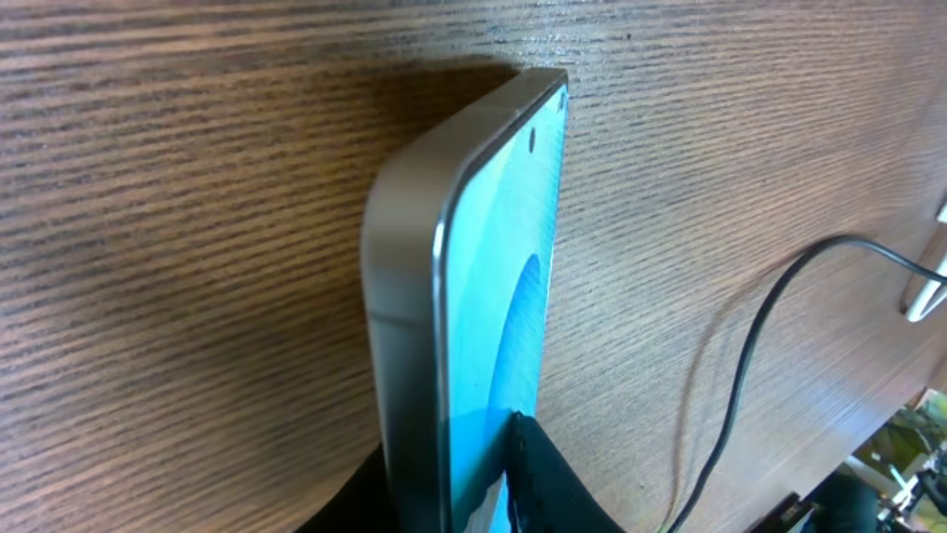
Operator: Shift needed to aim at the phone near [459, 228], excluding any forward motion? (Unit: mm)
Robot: 1 millimetre left and 54 millimetres up
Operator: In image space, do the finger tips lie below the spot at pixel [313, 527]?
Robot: no
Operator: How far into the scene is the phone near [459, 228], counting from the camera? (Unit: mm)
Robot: 50 millimetres
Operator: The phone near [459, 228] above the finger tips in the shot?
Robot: yes
